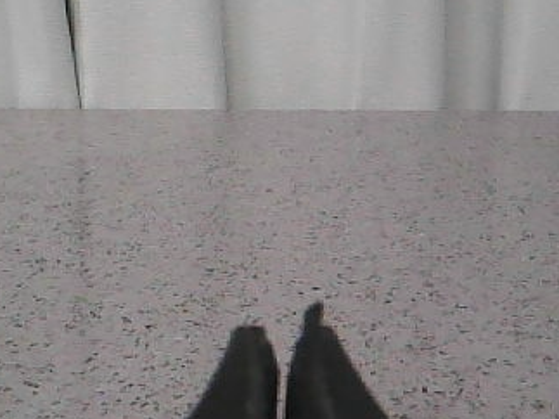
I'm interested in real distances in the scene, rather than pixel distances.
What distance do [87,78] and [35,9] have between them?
0.194ft

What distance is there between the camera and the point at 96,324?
1.115 feet

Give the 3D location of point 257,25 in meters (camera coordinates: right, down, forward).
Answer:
(-0.017, -0.137, 0.626)

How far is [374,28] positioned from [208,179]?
7.38 inches

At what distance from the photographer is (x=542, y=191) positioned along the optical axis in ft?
1.55

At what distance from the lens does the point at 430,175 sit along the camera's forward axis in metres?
0.49

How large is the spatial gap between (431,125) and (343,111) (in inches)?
2.63

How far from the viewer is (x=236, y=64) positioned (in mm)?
639

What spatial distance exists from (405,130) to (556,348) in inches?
10.60

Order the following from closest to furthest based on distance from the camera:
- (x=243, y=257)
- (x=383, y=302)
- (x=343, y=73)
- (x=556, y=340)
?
(x=556, y=340) → (x=383, y=302) → (x=243, y=257) → (x=343, y=73)

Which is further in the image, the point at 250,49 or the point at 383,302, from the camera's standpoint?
the point at 250,49

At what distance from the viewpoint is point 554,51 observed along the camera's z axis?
2.000 feet

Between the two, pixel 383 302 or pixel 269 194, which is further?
pixel 269 194

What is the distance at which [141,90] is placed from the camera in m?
0.61

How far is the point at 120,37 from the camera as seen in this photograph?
0.60 meters

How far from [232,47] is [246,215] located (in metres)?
0.23

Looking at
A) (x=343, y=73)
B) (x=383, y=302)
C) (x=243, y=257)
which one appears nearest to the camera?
(x=383, y=302)

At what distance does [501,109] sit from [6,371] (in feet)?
1.43

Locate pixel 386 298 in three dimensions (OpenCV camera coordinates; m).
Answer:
(0.045, 0.037, 0.360)

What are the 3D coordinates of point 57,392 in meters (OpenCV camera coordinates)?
(-0.076, 0.062, 0.300)

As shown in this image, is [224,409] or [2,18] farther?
[2,18]

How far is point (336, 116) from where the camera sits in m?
0.60

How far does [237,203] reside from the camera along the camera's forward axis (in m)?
0.45
